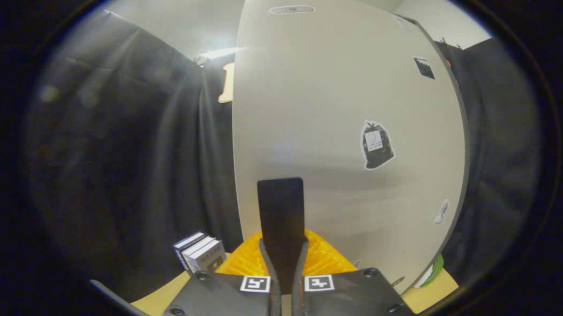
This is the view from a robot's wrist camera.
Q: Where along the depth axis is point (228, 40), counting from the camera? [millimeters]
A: It's 1739 mm away.
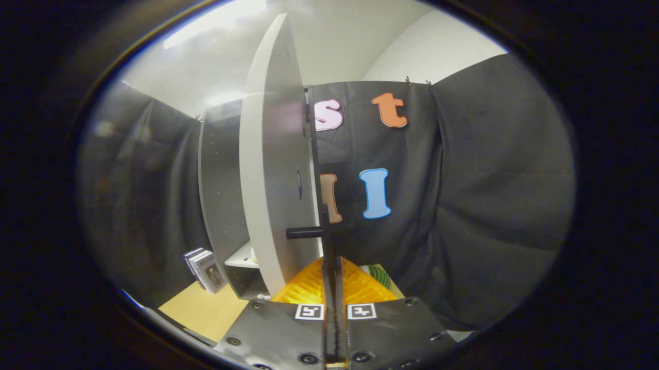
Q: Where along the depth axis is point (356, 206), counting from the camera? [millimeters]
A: It's 957 mm away.
